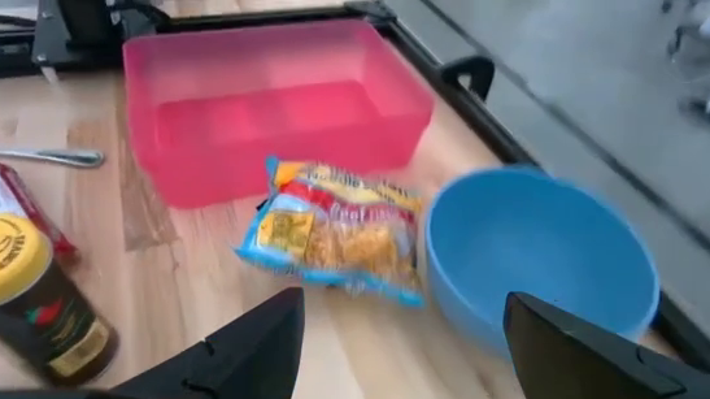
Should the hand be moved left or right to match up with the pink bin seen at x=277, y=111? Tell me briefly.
The pink bin? left.

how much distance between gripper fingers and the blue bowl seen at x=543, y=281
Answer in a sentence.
Distance is 0.255m.

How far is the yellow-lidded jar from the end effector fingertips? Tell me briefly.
approx 0.191m

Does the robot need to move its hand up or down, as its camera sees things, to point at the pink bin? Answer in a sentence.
Shift up, then it points at the pink bin.

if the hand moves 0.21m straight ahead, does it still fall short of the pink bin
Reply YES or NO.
YES

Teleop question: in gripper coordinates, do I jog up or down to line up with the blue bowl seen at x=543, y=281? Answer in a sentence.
Move the gripper down.

